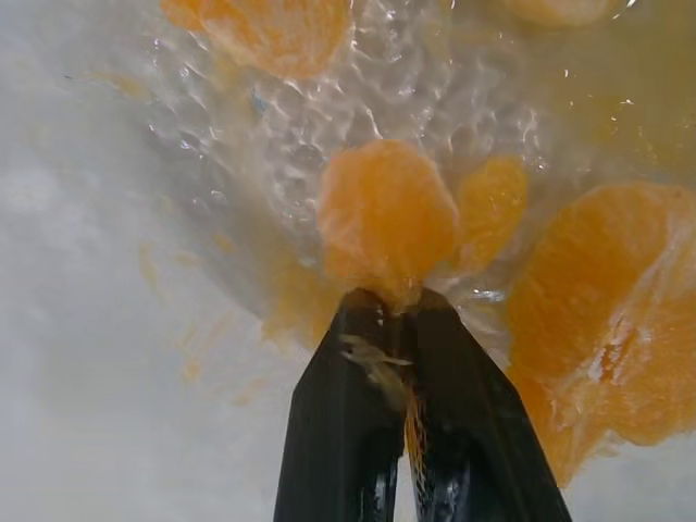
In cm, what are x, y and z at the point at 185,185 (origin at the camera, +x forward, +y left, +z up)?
(10.4, 3.9, 1.9)

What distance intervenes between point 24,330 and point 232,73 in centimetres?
10.7

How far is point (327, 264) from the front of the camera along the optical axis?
0.10 metres

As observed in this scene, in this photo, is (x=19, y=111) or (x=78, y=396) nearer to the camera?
(x=19, y=111)

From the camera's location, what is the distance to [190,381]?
13.1 centimetres

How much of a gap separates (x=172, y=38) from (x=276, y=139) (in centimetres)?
2.8

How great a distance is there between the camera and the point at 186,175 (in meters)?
0.10

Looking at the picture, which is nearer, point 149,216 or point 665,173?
point 665,173

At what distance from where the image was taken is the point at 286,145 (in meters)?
0.09

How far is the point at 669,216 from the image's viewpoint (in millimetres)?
74

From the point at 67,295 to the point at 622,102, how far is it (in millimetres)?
147

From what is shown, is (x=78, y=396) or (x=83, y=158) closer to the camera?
(x=83, y=158)

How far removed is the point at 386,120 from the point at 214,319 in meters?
0.07

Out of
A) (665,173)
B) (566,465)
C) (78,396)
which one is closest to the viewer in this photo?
(665,173)

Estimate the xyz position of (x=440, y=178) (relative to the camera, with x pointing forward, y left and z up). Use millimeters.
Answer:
(84, -19, 16)

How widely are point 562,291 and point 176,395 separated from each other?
115mm

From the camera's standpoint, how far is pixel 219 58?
0.288ft

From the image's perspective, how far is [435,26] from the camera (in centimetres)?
7.9

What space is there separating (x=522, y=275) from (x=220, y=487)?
0.13 metres

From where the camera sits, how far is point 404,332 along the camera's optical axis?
78 mm

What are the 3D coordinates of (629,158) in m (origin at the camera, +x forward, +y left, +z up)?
(0.081, -0.055, 0.020)

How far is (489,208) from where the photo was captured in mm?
86

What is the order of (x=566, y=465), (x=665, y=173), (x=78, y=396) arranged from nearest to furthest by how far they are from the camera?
(x=665, y=173)
(x=566, y=465)
(x=78, y=396)
